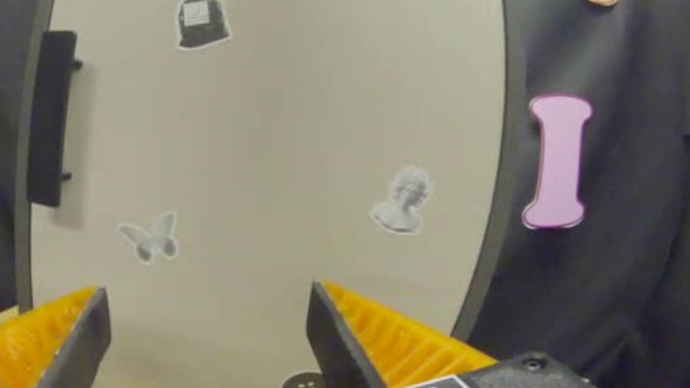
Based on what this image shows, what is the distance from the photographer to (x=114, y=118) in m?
0.27

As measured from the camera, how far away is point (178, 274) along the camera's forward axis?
290 millimetres

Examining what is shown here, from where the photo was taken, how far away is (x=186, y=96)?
0.27 metres

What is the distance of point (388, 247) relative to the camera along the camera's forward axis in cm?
28.8

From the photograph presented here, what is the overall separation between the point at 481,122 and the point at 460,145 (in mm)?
23

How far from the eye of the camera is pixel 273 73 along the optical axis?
0.27 m

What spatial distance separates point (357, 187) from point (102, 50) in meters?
0.22

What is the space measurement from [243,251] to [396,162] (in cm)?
12.5

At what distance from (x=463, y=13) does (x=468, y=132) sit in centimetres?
9.2

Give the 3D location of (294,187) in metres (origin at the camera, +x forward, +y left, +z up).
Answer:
(0.281, 0.034, 0.005)

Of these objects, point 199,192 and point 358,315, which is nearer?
point 358,315

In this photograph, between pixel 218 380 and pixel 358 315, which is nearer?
pixel 358 315

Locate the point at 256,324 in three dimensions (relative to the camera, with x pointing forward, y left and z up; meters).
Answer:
(0.297, 0.059, -0.112)

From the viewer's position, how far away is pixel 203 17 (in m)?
0.26

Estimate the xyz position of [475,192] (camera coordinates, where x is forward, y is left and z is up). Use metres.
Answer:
(0.281, -0.090, -0.002)

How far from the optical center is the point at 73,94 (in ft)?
0.85

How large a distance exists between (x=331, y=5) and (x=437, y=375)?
256 millimetres

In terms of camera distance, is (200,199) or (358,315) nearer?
(358,315)

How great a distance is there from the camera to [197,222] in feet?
0.93

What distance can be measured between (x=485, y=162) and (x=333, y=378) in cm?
20.2

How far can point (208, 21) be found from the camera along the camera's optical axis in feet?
0.85
